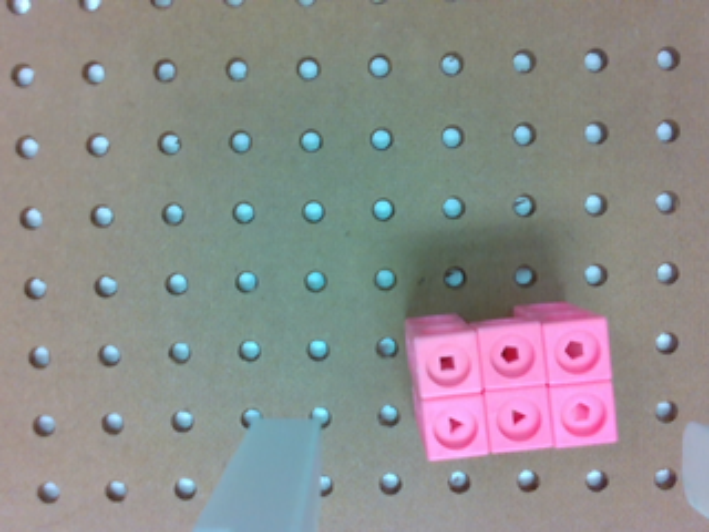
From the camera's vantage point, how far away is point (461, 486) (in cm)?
25.2

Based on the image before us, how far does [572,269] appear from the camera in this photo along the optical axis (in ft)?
0.804

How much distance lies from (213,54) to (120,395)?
0.417ft

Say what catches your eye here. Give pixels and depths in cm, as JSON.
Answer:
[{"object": "brown perforated hardboard panel", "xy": [222, 222], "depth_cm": 24.4}, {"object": "small bright-pink plastic building brick", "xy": [512, 384], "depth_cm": 20.8}]

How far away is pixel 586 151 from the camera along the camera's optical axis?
24.2cm

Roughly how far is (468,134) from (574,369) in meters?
0.089

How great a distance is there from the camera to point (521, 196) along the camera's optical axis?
24.5 centimetres

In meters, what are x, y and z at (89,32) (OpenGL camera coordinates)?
(-0.093, 0.081, -0.240)

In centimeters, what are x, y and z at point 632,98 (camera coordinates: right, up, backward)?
(9.7, 5.8, -24.1)

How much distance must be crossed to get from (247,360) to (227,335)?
1.2 cm

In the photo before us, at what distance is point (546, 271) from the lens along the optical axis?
9.65 inches

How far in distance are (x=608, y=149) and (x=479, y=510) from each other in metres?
0.139

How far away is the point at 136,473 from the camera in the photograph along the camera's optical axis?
25.1 centimetres

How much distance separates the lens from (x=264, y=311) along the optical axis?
24.7cm

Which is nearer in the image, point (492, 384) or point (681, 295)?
point (492, 384)

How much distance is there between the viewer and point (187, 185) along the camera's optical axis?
0.799 feet

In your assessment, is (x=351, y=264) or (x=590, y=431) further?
(x=351, y=264)
